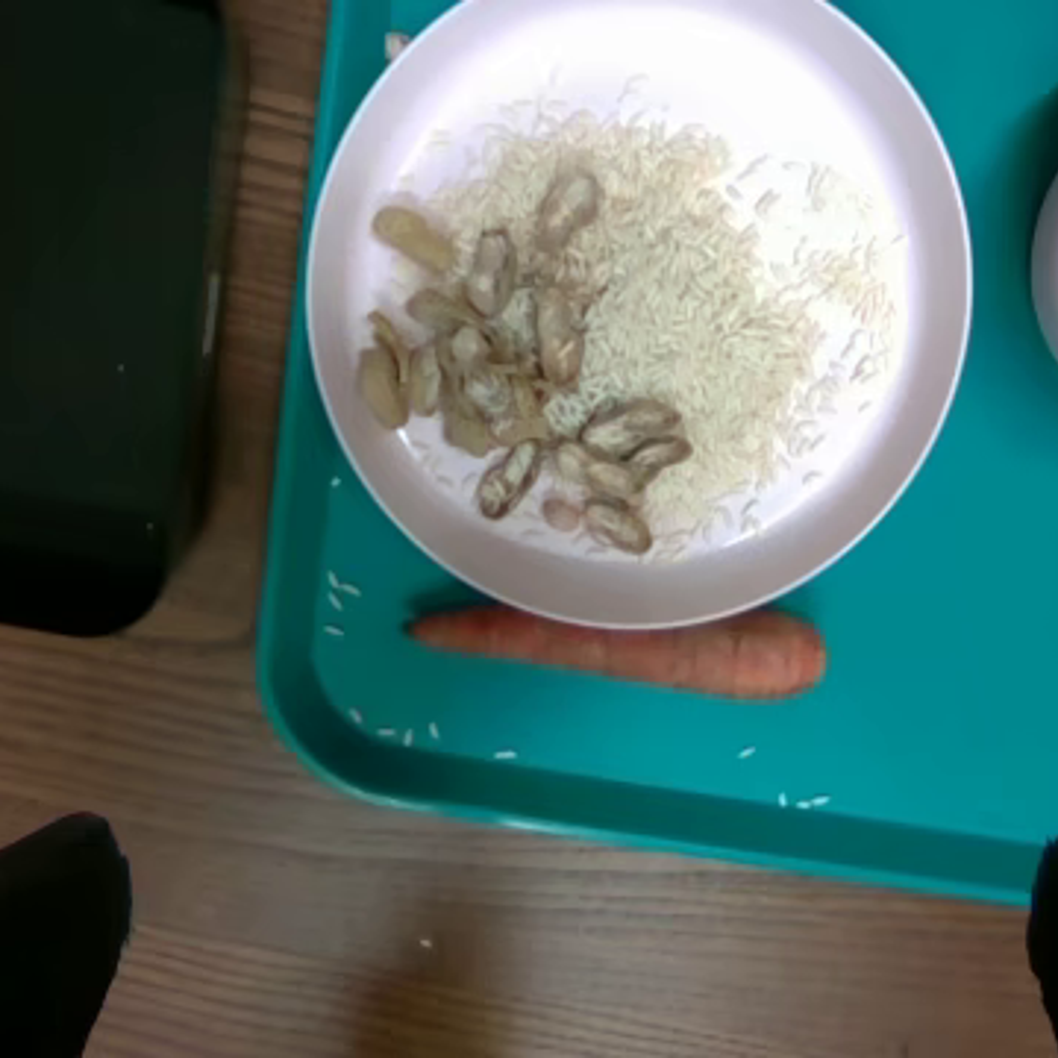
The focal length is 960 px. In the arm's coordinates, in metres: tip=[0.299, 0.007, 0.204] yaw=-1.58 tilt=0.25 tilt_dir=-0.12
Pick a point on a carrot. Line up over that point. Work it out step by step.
Carrot: pixel (750, 659)
Where the gripper would land: (560, 507)
Error right in the picture: about 0.057 m
Error up in the picture: about -0.043 m
Picture right, in the arm's axes = (cos(yaw), sin(yaw)) = (cos(-1.58), sin(-1.58)) = (-0.009, -1.000)
Picture up, in the arm's axes = (-sin(yaw), cos(yaw)) = (1.000, -0.009)
Move = error right * picture right + error up * picture up = 0.057 * (-0.009, -1.000) + (-0.043) * (1.000, -0.009) = (-0.044, -0.057) m
Goal = tip + move = (0.299, 0.007) + (-0.044, -0.057) = (0.255, -0.050) m
Distance to move = sqrt((-0.044)^2 + (-0.057)^2) = 0.072 m
Lined up before moving (within 0.02 m)? 0.072 >= 0.02, so no
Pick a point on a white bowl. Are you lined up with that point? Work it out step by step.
White bowl: pixel (759, 69)
Where the gripper would land: (560, 507)
Error right in the picture: about 0.056 m
Error up in the picture: about 0.126 m
Picture right, in the arm's axes = (cos(yaw), sin(yaw)) = (cos(-1.58), sin(-1.58)) = (-0.009, -1.000)
Picture up, in the arm's axes = (-sin(yaw), cos(yaw)) = (1.000, -0.009)
Move = error right * picture right + error up * picture up = 0.056 * (-0.009, -1.000) + 0.126 * (1.000, -0.009) = (0.125, -0.057) m
Goal = tip + move = (0.299, 0.007) + (0.125, -0.057) = (0.424, -0.050) m
Distance to move = sqrt(0.125^2 + (-0.057)^2) = 0.137 m
Lined up (within 0.02 m)? 0.137 >= 0.02, so no
